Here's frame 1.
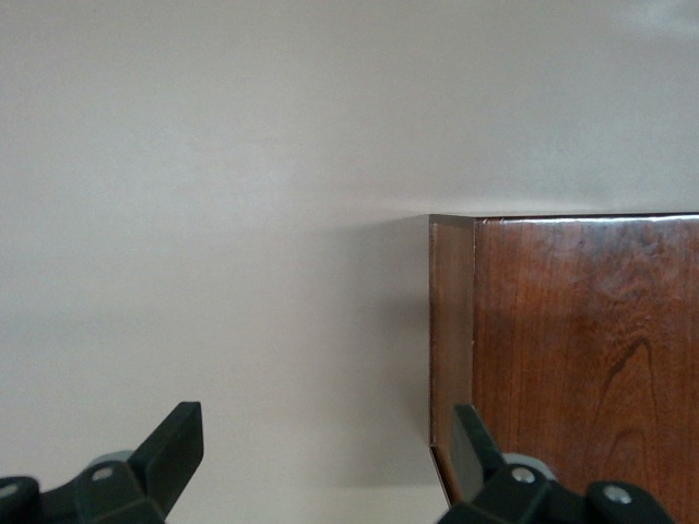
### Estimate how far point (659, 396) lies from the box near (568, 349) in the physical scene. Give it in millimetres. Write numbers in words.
One hundred three millimetres

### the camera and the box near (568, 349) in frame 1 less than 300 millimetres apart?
No

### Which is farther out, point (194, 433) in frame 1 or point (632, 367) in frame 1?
Point (632, 367) in frame 1

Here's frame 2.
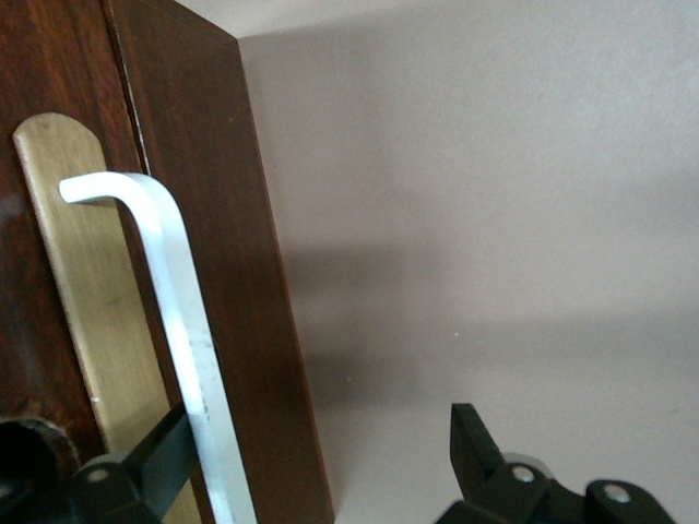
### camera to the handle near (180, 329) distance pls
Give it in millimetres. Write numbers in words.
One hundred twenty-five millimetres

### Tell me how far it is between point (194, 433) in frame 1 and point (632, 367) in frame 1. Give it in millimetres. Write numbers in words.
Four hundred eight millimetres

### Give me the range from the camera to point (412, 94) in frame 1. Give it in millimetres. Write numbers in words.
Five hundred sixty-nine millimetres

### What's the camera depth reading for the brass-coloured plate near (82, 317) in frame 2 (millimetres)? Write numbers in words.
One hundred thirty millimetres

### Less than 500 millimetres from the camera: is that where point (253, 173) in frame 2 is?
Yes

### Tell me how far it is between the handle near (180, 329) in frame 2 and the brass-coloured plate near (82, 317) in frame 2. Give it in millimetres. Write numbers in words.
Thirty-three millimetres

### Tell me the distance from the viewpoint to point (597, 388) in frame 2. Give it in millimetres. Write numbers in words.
Two hundred fifty millimetres

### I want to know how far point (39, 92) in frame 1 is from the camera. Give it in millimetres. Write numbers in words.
Five hundred sixty-six millimetres

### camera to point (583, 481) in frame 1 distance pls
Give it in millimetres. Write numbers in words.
Four hundred twelve millimetres

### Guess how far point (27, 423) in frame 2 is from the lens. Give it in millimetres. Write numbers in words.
One hundred sixteen millimetres

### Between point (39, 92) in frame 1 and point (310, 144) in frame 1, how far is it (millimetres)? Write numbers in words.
Three hundred seventy-one millimetres

